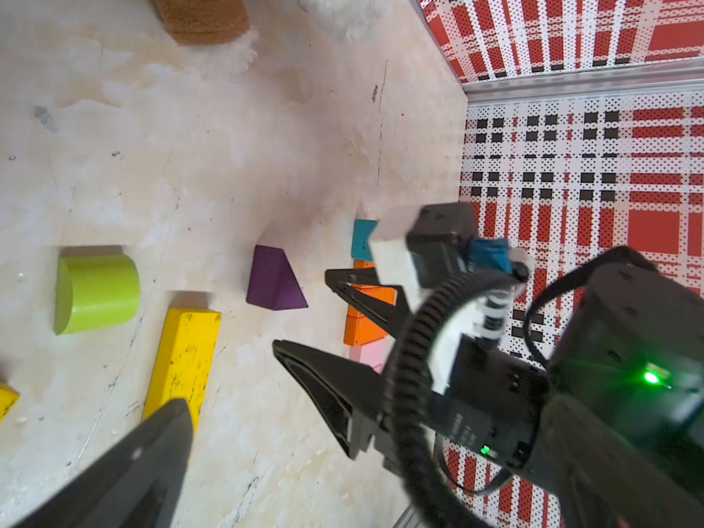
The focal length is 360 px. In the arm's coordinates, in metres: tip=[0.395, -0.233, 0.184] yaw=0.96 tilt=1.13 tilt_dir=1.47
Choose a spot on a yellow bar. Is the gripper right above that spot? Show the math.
Yellow bar: at (180, 370)
Where the gripper would land: (80, 328)
Error right in the image ≈ 0.050 m
Error up in the image ≈ -0.037 m
Image right, in the arm's axes = (cos(yaw), sin(yaw)) = (cos(0.96), sin(0.96)) = (0.574, 0.819)
Image up, in the arm's axes = (-sin(yaw), cos(yaw)) = (-0.819, 0.574)
Move = error right * image right + error up * image up = 0.050 * (0.574, 0.819) + (-0.037) * (-0.819, 0.574) = (0.059, 0.020) m
Target = tip + move = (0.395, -0.233) + (0.059, 0.020) = (0.454, -0.213) m
Distance to move = sqrt(0.059^2 + 0.020^2) = 0.062 m
Lined up (within 0.02 m)? 0.062 >= 0.02, so no
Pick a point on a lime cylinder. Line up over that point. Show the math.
Lime cylinder: at (97, 282)
Where the gripper would land: (80, 328)
Error right in the image ≈ 0.007 m
Error up in the image ≈ 0.020 m
Image right, in the arm's axes = (cos(yaw), sin(yaw)) = (cos(0.96), sin(0.96)) = (0.574, 0.819)
Image up, in the arm's axes = (-sin(yaw), cos(yaw)) = (-0.819, 0.574)
Move = error right * image right + error up * image up = 0.007 * (0.574, 0.819) + 0.020 * (-0.819, 0.574) = (-0.012, 0.017) m
Target = tip + move = (0.395, -0.233) + (-0.012, 0.017) = (0.383, -0.216) m
Distance to move = sqrt((-0.012)^2 + 0.017^2) = 0.021 m
Lined up already (within 0.02 m)? 0.021 >= 0.02, so no
